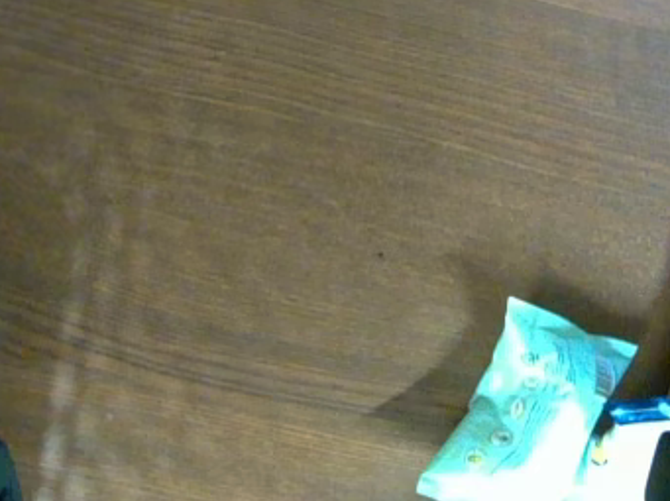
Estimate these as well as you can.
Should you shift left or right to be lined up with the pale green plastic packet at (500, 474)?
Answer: right
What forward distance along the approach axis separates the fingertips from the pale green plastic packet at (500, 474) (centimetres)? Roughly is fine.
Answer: ~18cm
